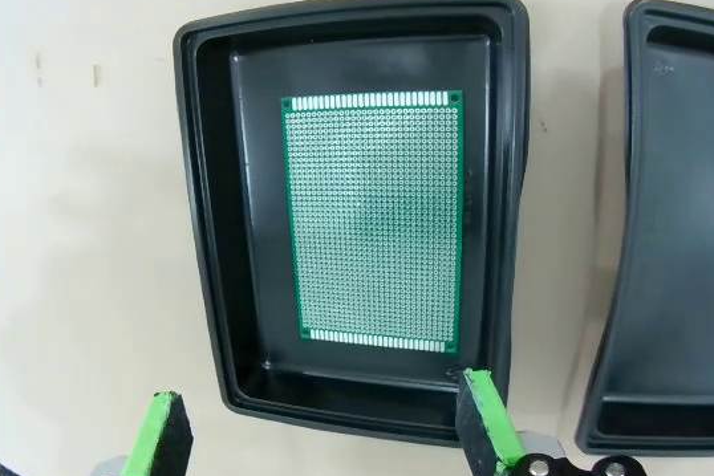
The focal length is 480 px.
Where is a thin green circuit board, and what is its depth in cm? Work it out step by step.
Pixel: (373, 158)
Opposite edges: (291, 221), (461, 221)
Span in pixels = 461 - 291 = 170 px
Actual span ~ 7.8 cm
Depth = focal length * actual span / span in pixels = 480 * 7.8 / 170 = 22.0 cm
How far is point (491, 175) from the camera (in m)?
0.19
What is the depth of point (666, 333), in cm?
18.6
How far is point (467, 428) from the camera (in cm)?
12.6
